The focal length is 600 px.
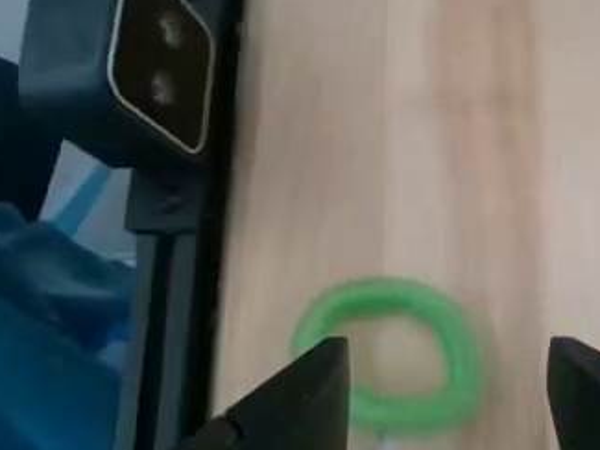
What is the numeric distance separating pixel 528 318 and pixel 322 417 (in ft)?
0.338

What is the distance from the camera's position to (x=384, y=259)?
0.179 metres

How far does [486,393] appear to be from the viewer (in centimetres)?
16.0

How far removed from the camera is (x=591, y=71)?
17.6 centimetres

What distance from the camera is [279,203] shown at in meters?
0.193

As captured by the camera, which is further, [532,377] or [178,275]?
[178,275]

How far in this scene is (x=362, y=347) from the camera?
0.173 meters

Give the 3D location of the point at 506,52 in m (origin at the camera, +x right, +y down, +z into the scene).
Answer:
(0.065, -0.055, 0.185)

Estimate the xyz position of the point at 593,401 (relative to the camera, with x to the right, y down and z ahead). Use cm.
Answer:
(4.2, 2.5, 8.0)

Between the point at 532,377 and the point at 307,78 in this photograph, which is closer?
the point at 532,377

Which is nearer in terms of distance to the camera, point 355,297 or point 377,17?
point 355,297

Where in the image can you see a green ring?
(388, 356)

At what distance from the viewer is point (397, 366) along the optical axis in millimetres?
169

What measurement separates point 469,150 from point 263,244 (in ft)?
0.230

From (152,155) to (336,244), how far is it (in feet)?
0.190

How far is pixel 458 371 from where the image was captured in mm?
157

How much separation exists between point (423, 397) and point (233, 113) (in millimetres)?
111

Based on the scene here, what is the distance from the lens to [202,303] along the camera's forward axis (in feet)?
0.630
